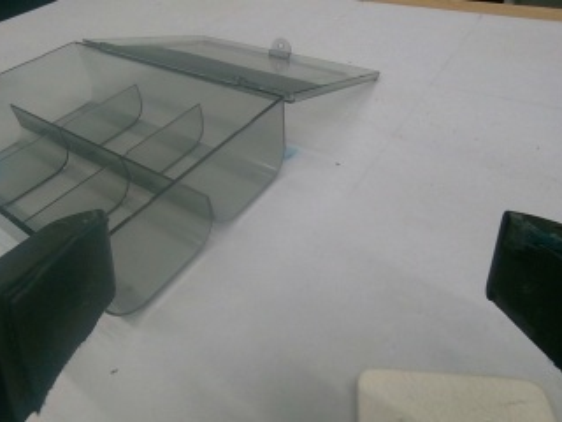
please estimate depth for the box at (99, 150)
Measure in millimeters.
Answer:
206 millimeters
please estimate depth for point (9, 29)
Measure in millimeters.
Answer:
437 millimeters
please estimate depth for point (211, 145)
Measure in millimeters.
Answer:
238 millimeters
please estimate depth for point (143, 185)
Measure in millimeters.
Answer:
202 millimeters
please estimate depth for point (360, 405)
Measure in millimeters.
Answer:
128 millimeters
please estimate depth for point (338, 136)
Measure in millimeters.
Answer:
239 millimeters
